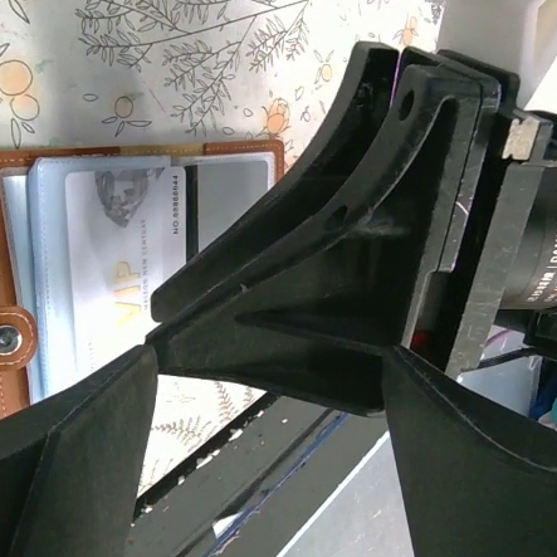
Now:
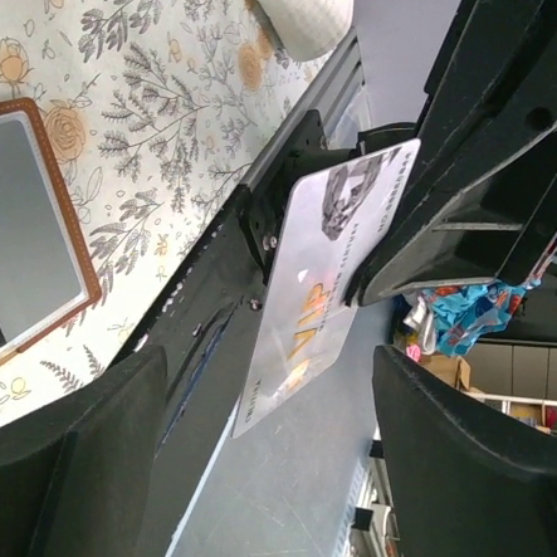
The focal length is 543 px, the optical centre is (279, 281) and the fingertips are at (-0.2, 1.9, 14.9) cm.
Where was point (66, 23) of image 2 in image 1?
[327, 94]
